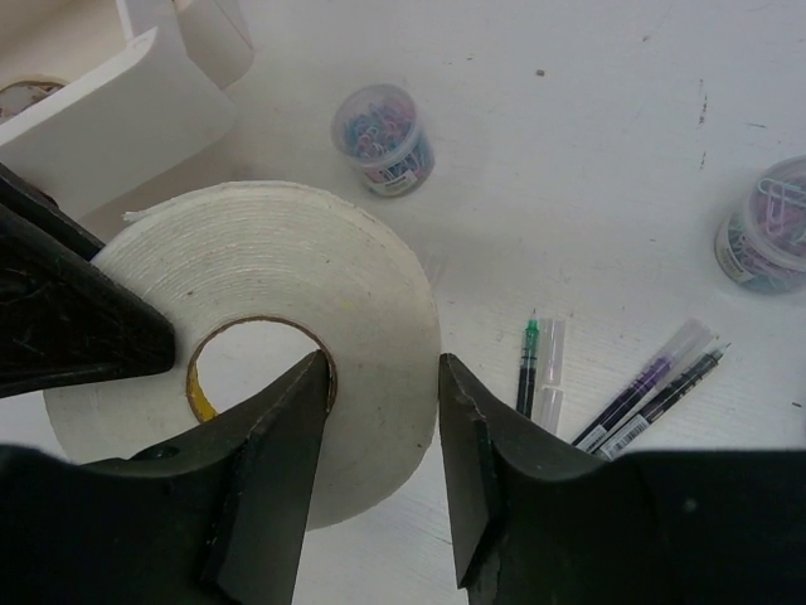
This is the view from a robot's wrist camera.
<question>How far does the TCP still need to travel forward to reach the level of the purple pen at column 693, row 337? [centimeters]</question>
<answer>About 8.4 cm.</answer>
<question>Can you see if the purple pen at column 693, row 337 is left of the fingertips?</question>
<answer>No.</answer>
